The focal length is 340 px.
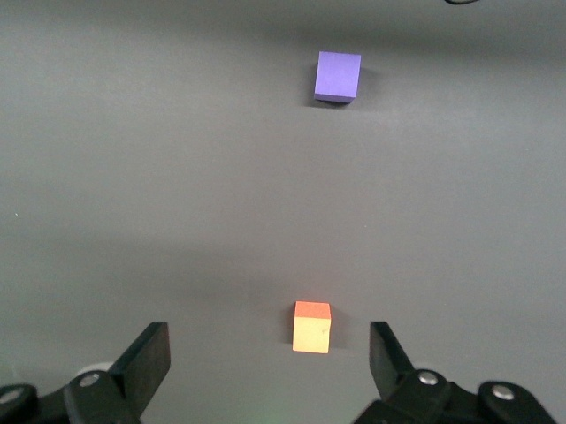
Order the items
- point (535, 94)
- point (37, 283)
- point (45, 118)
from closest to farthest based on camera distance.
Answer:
point (535, 94) < point (45, 118) < point (37, 283)

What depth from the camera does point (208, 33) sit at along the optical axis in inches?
22.03

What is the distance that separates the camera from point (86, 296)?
652 millimetres

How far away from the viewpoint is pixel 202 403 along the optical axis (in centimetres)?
67.4

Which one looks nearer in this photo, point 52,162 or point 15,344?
point 52,162

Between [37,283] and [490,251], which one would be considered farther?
[37,283]

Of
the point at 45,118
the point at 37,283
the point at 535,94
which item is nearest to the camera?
the point at 535,94

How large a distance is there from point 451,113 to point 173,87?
463 mm

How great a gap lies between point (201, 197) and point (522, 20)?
0.59 m

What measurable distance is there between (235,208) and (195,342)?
0.28 metres

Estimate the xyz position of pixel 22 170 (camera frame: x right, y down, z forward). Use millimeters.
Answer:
(-480, -78, 619)

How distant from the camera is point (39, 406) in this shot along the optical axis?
3.94 inches

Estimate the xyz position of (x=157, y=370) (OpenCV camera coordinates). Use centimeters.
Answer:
(-5.2, 6.5, 14.0)

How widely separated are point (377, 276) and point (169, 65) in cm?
51.0

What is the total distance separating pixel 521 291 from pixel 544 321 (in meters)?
0.07

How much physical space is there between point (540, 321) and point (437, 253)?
8.78 inches

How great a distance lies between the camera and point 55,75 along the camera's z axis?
1.927ft

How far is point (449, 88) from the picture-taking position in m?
0.55

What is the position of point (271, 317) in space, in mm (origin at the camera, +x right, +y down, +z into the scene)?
(-26, 193, 633)

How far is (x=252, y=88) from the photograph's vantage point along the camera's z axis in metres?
0.57

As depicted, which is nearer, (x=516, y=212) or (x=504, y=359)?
(x=516, y=212)

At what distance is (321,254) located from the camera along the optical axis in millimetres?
608

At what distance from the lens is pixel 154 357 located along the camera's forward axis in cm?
13.6
